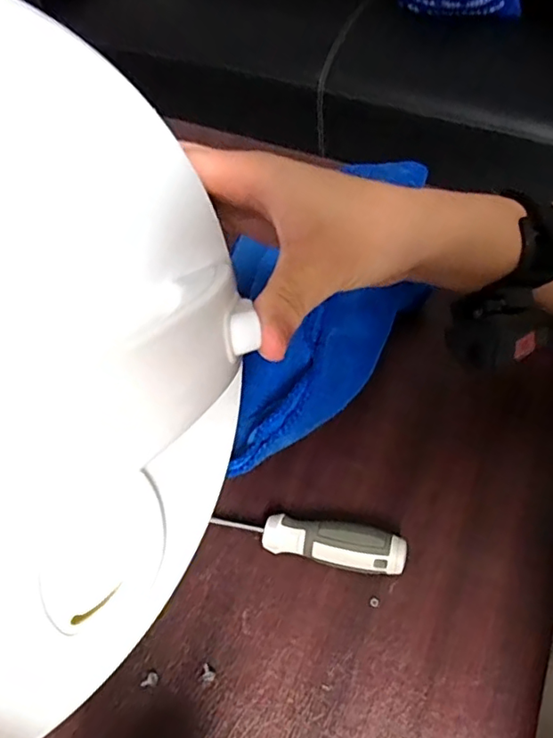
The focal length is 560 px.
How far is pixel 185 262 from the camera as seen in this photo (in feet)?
0.70

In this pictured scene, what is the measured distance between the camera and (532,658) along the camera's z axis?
316 mm

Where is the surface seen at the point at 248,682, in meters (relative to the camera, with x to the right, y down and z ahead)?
(-0.013, 0.180, 0.330)

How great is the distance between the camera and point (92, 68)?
0.564ft

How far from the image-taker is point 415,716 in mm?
308

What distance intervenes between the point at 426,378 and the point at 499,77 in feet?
4.98

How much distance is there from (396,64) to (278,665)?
1.67 meters

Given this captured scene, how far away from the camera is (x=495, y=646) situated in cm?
32.0

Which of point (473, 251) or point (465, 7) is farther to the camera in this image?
point (465, 7)

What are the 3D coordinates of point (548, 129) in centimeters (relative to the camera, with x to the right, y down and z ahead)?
(60.9, -53.1, 117.2)

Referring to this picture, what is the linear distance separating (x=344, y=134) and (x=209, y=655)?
4.227ft

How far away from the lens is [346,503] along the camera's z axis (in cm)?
38.1

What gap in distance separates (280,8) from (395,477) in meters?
1.76

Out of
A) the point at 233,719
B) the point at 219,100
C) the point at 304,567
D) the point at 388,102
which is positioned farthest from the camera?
the point at 219,100

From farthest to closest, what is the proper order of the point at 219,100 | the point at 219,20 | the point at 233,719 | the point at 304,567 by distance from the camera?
the point at 219,20
the point at 219,100
the point at 304,567
the point at 233,719

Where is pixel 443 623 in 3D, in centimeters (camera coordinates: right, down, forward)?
(10.3, 15.4, 33.2)

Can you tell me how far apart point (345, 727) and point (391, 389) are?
21.8 cm

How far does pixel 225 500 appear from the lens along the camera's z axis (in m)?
0.39

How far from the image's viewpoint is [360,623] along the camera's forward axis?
338 millimetres

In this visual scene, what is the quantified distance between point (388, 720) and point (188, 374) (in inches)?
9.78

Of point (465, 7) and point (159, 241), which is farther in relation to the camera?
point (465, 7)

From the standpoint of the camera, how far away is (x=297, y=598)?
35.0cm

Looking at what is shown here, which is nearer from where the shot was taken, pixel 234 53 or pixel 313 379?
pixel 313 379
